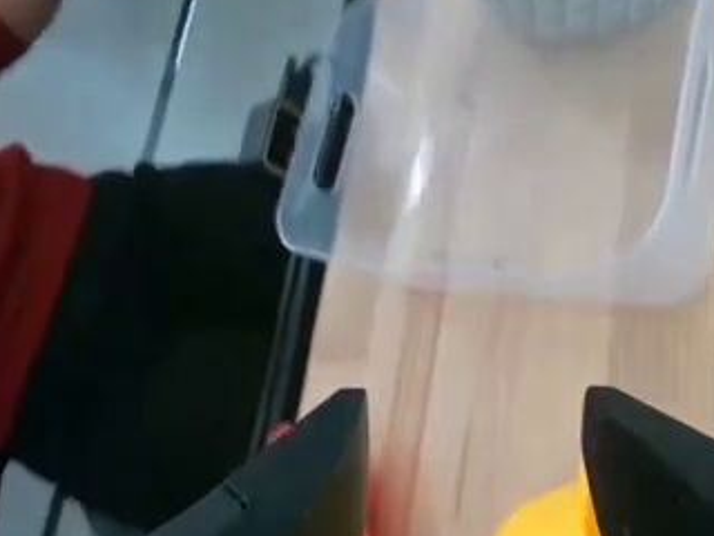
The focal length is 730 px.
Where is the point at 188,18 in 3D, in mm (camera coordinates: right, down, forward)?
(-469, -702, 2114)

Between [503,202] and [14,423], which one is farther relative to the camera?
[14,423]

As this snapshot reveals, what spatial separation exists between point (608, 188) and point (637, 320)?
0.224 feet

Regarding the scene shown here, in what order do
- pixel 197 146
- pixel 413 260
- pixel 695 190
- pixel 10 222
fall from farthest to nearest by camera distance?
pixel 197 146, pixel 10 222, pixel 413 260, pixel 695 190

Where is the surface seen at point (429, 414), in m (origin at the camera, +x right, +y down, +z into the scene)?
(0.038, 0.075, 0.365)

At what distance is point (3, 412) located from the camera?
67.8 cm

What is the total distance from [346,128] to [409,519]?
247 mm

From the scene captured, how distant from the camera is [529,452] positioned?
322mm

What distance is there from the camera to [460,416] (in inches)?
13.90

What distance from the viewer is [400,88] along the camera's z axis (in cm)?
46.1

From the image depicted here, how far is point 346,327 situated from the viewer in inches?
16.67

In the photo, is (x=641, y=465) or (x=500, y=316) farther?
(x=500, y=316)

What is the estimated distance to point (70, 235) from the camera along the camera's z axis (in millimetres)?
685

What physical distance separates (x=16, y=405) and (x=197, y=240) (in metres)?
0.225

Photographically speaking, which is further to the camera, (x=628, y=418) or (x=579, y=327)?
(x=579, y=327)

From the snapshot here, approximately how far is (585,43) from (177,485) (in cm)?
49.7

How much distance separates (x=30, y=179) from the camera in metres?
0.694

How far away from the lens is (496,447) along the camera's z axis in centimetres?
33.4

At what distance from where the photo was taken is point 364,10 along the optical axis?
472mm

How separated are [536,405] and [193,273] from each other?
1.359 ft

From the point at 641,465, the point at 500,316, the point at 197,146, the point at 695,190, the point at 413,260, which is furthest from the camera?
the point at 197,146

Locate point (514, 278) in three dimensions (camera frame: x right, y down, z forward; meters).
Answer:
(0.080, 0.005, 0.357)

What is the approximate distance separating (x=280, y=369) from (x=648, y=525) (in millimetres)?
372
